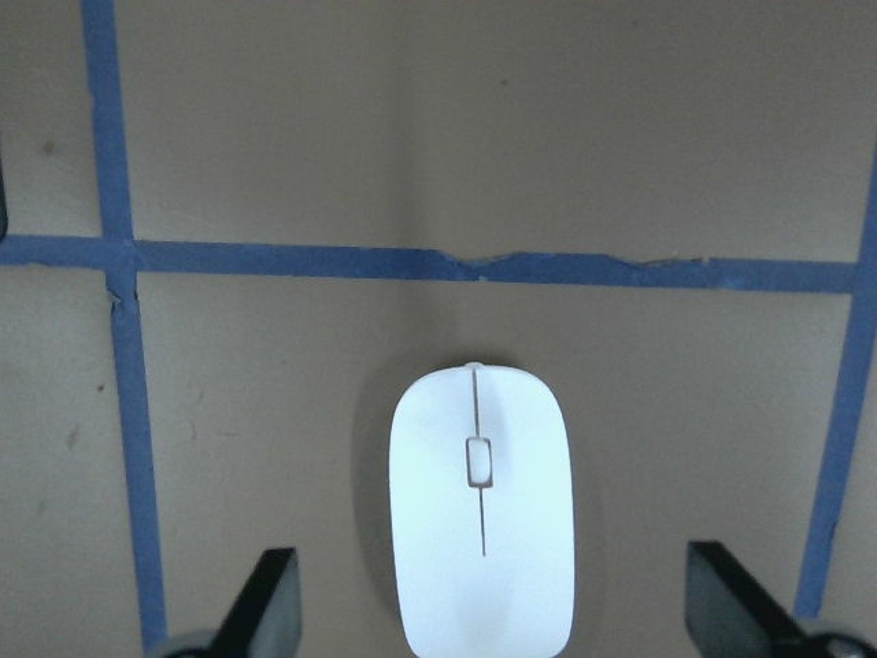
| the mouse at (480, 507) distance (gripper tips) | 3.7 centimeters |
